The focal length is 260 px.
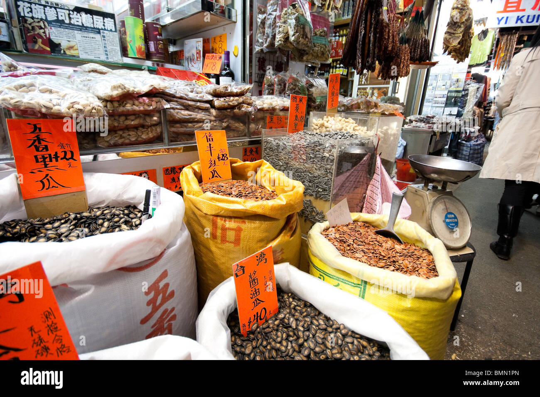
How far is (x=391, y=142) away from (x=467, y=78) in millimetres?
5825

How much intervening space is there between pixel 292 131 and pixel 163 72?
39.5 inches

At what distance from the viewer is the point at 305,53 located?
6.47ft

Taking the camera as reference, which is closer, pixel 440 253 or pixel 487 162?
pixel 440 253

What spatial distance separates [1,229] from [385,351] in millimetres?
1192

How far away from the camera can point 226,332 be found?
0.70 m

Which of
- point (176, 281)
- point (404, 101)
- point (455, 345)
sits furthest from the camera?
point (404, 101)

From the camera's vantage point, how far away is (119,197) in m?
0.99

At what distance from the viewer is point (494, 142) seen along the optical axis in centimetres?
241

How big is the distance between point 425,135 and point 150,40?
3.59 meters

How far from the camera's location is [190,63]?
2264 millimetres

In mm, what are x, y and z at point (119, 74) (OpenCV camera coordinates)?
(-799, -656, 1359)

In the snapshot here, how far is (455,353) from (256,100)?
181 centimetres

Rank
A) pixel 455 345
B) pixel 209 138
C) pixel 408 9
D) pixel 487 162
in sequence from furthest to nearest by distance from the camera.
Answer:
pixel 408 9 → pixel 487 162 → pixel 455 345 → pixel 209 138

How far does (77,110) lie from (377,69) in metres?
3.53

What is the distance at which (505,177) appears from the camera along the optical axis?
229 cm

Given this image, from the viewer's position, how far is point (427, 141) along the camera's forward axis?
3688mm

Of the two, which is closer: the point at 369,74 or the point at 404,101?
the point at 369,74

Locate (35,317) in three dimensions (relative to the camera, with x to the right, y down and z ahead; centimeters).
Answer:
(-40, 20, 44)

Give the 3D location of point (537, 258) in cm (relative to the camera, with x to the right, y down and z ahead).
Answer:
(245, 55, 234)

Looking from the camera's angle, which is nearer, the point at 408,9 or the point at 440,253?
the point at 440,253

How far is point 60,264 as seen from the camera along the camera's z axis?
538 mm

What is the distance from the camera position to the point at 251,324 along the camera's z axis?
0.80 m
